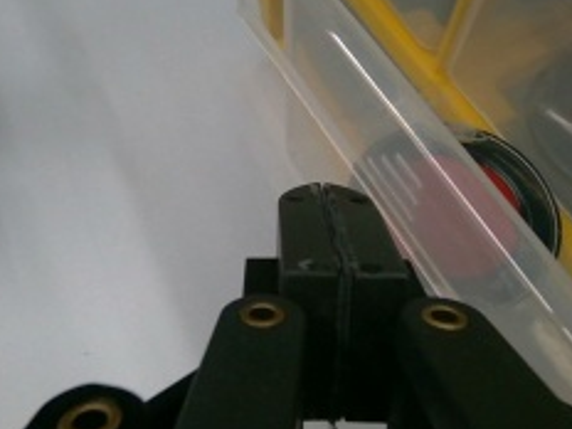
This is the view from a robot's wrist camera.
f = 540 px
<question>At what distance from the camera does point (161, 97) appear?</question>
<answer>33.9 cm</answer>
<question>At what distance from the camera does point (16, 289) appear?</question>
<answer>28.5 cm</answer>
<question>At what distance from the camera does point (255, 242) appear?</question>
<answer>29.8 cm</answer>
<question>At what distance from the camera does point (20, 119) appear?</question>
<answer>33.1 cm</answer>
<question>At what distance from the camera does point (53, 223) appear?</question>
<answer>30.2 cm</answer>
